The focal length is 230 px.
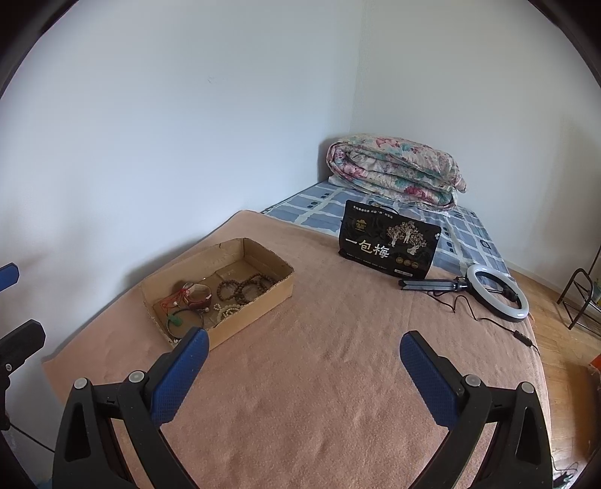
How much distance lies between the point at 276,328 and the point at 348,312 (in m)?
0.146

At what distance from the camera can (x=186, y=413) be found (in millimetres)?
239

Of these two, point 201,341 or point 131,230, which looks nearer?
point 201,341

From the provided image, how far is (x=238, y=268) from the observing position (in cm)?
50.6

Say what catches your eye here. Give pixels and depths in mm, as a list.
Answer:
- black snack bag (389, 241): 519 mm
- folded floral quilt (398, 169): 1037 mm
- small tripod (438, 285): 494 mm

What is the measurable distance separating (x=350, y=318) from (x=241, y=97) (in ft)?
2.119

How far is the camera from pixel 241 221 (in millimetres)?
688

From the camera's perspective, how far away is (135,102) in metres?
0.279

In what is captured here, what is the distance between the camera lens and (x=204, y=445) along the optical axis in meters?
0.206

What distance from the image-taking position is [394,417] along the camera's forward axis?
0.847 feet

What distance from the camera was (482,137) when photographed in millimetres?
1036

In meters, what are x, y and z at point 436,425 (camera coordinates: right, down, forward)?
(0.201, 0.246, 0.237)

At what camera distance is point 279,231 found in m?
0.672

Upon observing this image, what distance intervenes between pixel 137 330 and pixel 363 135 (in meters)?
1.228

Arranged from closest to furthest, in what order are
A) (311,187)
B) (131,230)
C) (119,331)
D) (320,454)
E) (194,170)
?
(320,454), (119,331), (131,230), (194,170), (311,187)

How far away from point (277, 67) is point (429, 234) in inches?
28.49

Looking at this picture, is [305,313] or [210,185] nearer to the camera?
[305,313]

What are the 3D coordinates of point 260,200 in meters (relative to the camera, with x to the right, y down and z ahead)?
(-0.155, -0.224, 0.820)
